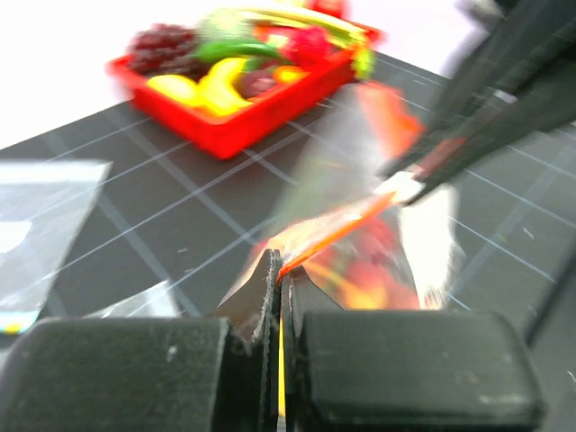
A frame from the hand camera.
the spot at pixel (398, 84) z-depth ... 69.7 centimetres
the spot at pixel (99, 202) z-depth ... 47.1 centimetres
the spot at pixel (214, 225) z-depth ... 44.5 centimetres
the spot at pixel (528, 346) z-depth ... 3.2 centimetres
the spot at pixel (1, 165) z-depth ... 52.0 centimetres
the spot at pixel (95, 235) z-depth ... 43.4 centimetres
